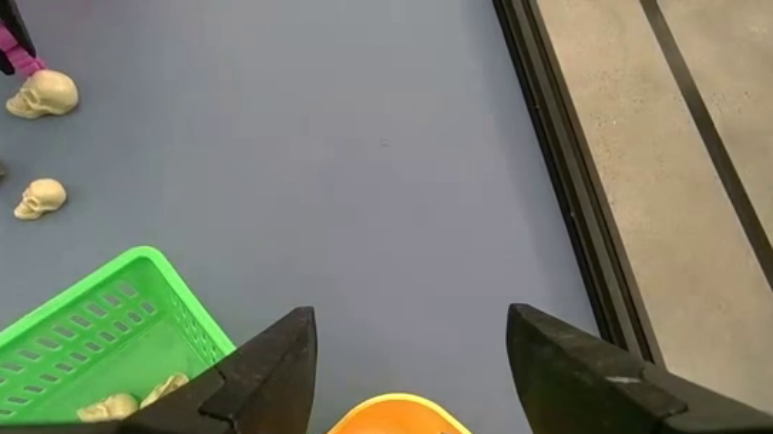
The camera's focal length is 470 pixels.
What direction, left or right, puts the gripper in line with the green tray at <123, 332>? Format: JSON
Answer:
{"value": "left"}
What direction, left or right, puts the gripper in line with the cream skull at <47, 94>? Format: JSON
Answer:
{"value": "left"}
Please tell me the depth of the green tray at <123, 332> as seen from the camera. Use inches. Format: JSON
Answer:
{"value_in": 8.3}
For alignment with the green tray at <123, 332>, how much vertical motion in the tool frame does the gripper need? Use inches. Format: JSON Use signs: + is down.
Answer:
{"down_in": 2.1}
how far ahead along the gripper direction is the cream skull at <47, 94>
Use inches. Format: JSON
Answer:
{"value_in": 6.2}
